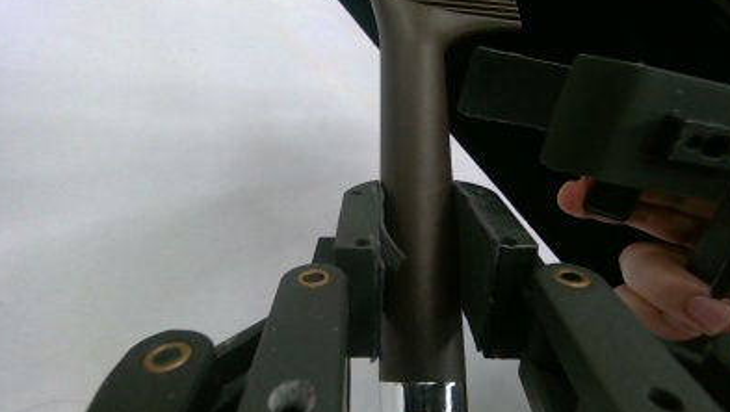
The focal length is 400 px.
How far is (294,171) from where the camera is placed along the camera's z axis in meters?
0.223

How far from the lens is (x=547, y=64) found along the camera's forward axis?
5.67 inches

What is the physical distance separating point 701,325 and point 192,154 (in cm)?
21.3

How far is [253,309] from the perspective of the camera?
0.518 ft

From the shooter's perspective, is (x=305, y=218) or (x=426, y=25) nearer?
(x=426, y=25)

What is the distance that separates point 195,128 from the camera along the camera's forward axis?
19.6 cm

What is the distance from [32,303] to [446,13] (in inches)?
5.63

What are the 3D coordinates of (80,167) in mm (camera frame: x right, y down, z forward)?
(-104, -14, 149)

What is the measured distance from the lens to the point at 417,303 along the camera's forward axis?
0.086m

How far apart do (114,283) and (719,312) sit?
0.665 feet

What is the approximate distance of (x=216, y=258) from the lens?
0.528 feet

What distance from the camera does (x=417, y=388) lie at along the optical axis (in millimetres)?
77

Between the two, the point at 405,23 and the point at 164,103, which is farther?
the point at 164,103

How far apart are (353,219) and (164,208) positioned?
4.36 inches

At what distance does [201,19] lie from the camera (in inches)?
10.04

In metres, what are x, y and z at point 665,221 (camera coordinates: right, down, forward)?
(0.121, 0.006, 0.158)

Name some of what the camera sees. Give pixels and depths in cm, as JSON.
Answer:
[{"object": "long handle", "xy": [415, 219], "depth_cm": 8.8}]

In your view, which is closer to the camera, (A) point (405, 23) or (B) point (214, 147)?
(A) point (405, 23)
